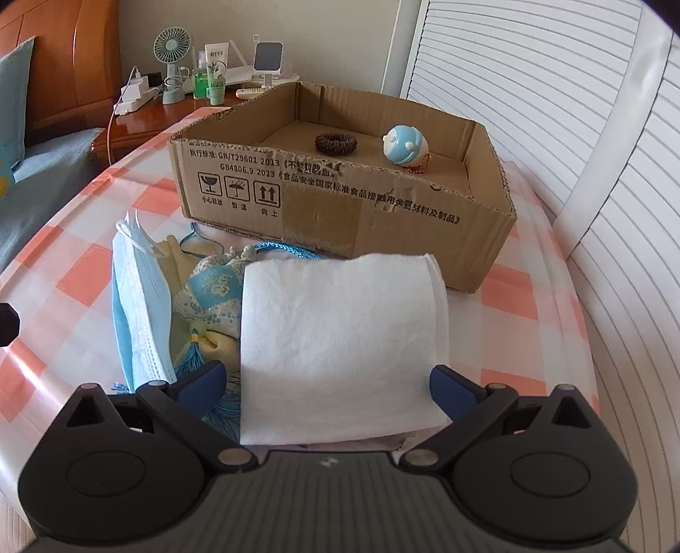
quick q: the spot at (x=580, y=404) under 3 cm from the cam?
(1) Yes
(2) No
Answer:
2
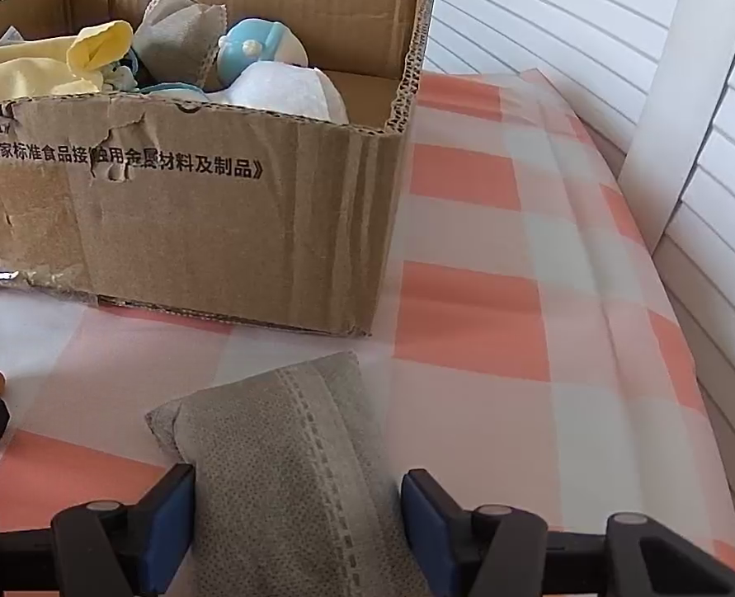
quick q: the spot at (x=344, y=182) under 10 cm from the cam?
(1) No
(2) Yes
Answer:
1
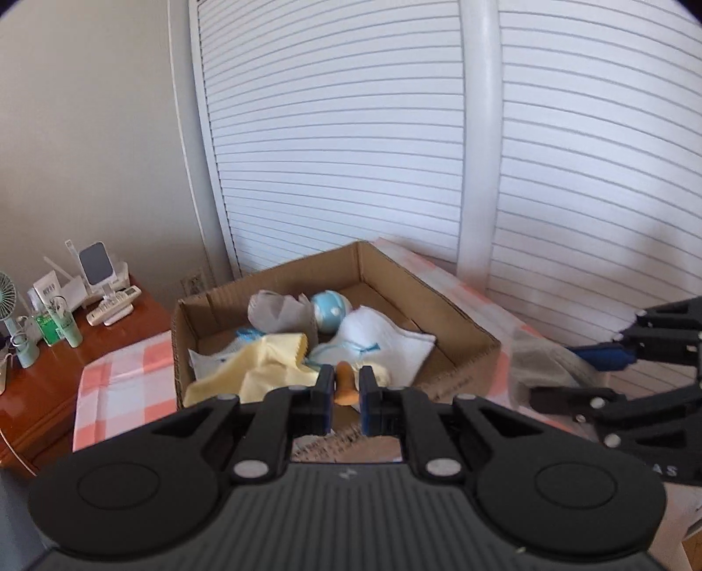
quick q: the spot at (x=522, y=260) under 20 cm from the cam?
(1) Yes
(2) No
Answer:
2
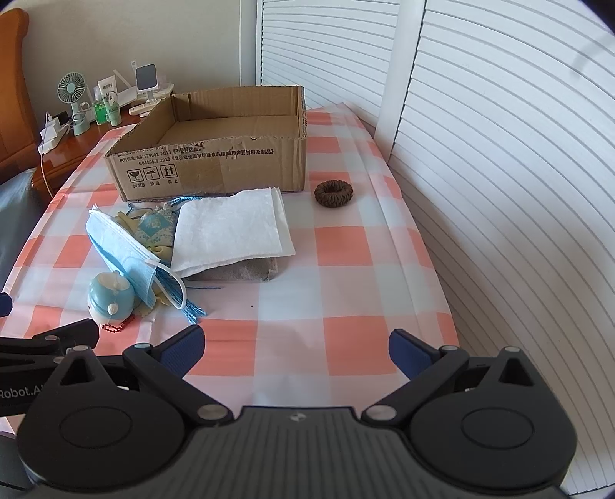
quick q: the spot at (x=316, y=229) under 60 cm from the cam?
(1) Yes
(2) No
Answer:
1
